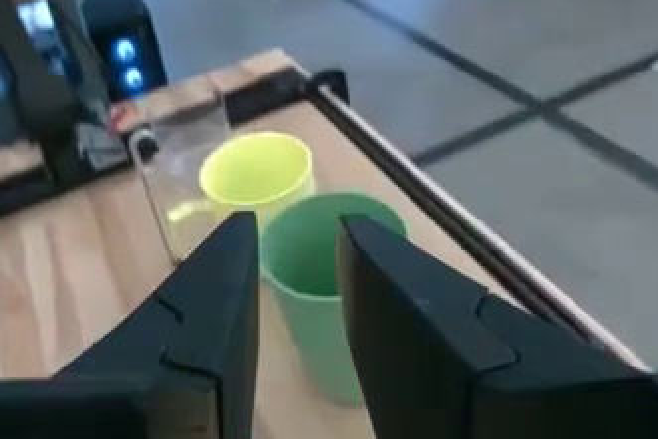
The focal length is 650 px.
The green cup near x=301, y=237 lies roughly 29.2 centimetres from the fingertips.
